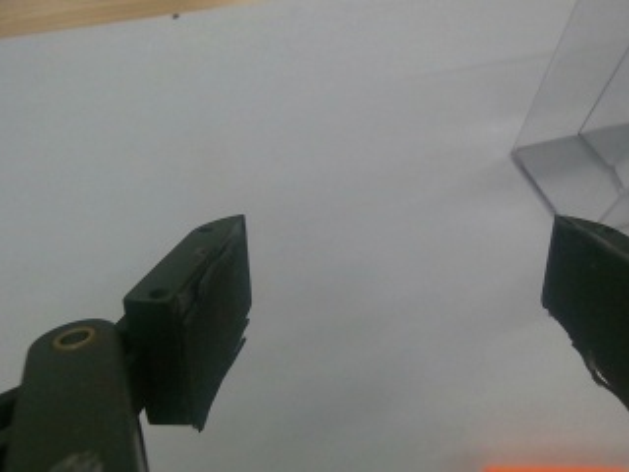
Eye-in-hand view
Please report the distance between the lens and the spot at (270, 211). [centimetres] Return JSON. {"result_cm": 19.1}
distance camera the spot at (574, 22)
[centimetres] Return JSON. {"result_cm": 14.8}
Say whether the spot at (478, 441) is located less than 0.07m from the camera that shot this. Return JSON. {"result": false}
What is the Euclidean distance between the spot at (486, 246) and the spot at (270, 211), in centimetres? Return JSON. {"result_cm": 9.5}
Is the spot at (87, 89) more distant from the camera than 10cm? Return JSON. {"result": true}
